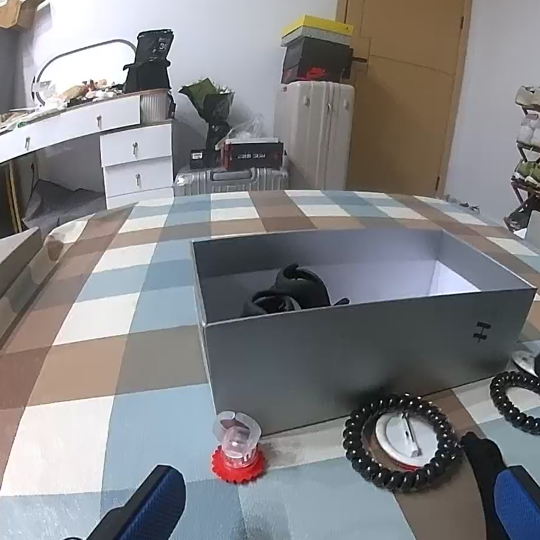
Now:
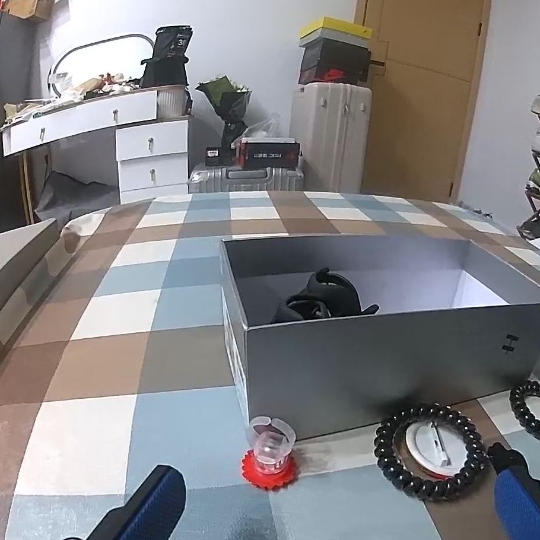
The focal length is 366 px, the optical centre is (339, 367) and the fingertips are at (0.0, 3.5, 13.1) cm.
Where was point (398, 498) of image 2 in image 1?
[368, 490]
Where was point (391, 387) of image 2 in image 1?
[364, 379]
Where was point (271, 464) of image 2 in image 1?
[239, 458]
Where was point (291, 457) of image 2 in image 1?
[259, 451]
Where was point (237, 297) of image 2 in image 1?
[200, 295]
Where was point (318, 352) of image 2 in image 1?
[285, 346]
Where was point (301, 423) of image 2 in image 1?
[269, 418]
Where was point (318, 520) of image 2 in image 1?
[289, 513]
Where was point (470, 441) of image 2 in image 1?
[440, 430]
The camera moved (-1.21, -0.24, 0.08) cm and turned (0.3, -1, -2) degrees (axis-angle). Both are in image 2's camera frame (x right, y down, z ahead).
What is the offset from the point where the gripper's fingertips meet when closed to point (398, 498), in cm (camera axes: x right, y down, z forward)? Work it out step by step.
In image 1: (368, 490)
Lens distortion: too large to triangulate
Estimated depth ≈ 15.1 cm
Right of the camera ≈ 2.6 cm
Down from the camera ≈ 5.7 cm
From the fingertips = (right, down, depth) − fingertips = (2.6, 5.7, 15.1) − (0.0, 3.5, 13.1) = (2.6, 2.2, 2.0) cm
Is that point where the fingertips would close? no
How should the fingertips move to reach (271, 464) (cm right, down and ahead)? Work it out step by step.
In image 1: (239, 458)
Lens distortion: too large to triangulate
Estimated depth ≈ 14.5 cm
Right of the camera ≈ -2.8 cm
Down from the camera ≈ 4.0 cm
From the fingertips = (right, down, depth) − fingertips = (-2.8, 4.0, 14.5) − (0.0, 3.5, 13.1) = (-2.8, 0.5, 1.4) cm
Is that point where the fingertips would close? maybe
